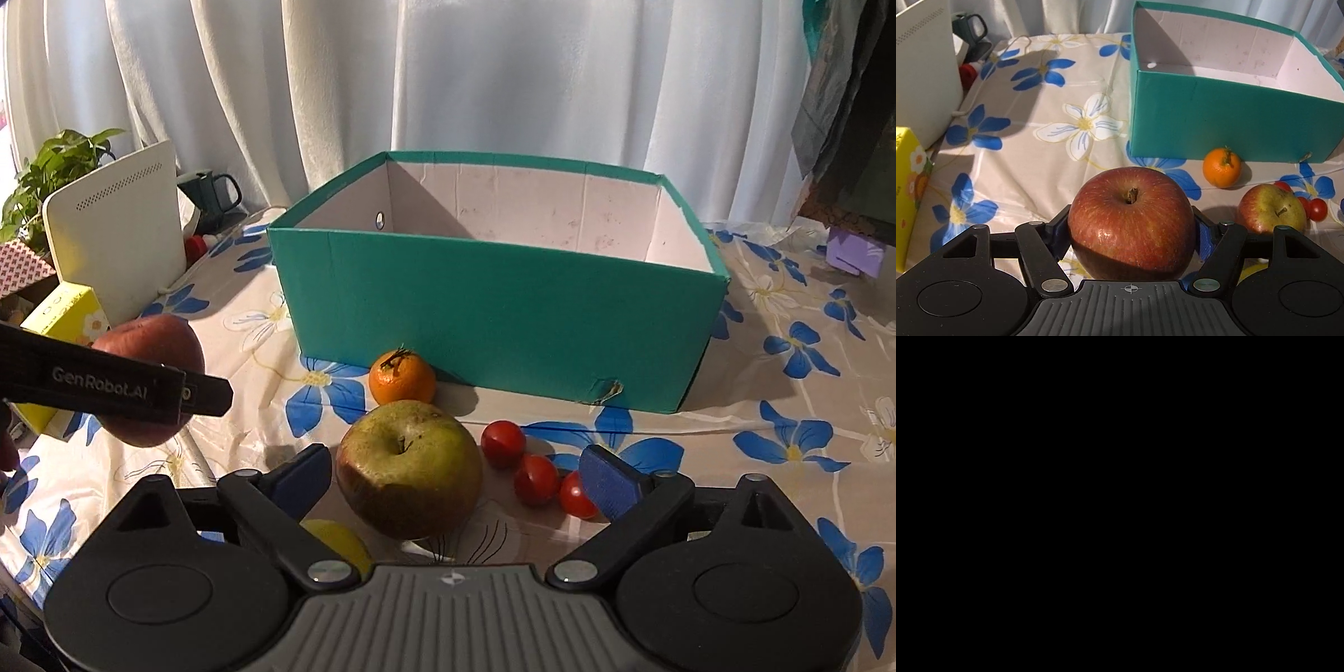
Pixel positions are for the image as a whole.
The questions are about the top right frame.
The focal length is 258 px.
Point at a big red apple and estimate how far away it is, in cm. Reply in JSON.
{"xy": [1130, 221], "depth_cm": 10.0}
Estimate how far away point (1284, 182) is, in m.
0.243
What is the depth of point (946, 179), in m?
0.240
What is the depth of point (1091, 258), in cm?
10.2
